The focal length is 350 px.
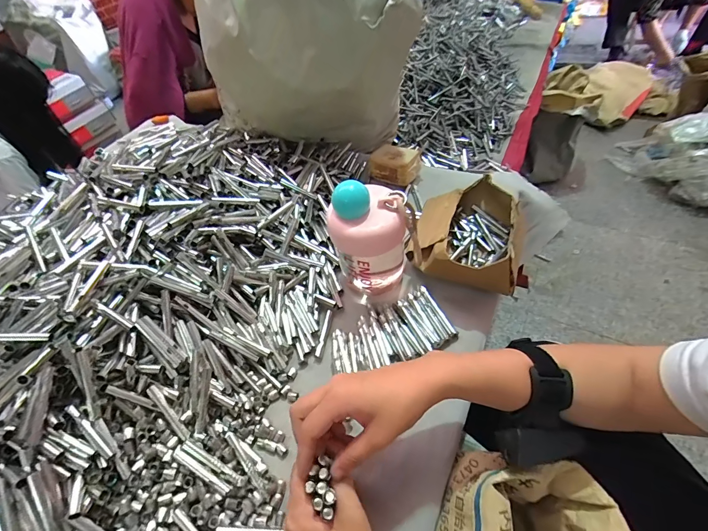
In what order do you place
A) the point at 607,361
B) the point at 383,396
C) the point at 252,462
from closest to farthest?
the point at 383,396
the point at 607,361
the point at 252,462

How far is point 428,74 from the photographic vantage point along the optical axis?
3.382 ft

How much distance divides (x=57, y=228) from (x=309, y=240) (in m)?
0.315

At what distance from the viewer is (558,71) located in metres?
1.639

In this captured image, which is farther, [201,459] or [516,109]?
[516,109]

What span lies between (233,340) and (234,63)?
43.2 centimetres

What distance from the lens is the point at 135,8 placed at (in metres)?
0.980

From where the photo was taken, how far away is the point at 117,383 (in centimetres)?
36.3

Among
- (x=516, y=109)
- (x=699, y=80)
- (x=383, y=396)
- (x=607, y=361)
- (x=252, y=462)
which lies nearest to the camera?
(x=383, y=396)

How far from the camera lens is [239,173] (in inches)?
21.76

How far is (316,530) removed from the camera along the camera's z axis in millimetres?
272

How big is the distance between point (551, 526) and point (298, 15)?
0.679 metres

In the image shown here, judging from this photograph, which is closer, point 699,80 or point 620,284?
point 620,284

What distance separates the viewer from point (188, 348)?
400 millimetres

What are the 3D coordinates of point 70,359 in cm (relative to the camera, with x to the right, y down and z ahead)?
(-27.1, 9.0, 33.6)

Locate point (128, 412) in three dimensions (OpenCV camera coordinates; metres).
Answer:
(-0.229, 0.149, 0.356)

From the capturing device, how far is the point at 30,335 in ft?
1.112

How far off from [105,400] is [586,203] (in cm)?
180.5

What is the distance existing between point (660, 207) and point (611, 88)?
37.55 inches

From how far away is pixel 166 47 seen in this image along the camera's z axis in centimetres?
105.7

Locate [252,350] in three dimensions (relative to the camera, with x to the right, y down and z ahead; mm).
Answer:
(-122, 101, 420)

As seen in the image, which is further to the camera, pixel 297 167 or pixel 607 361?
pixel 297 167

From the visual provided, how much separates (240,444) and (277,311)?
15.9cm
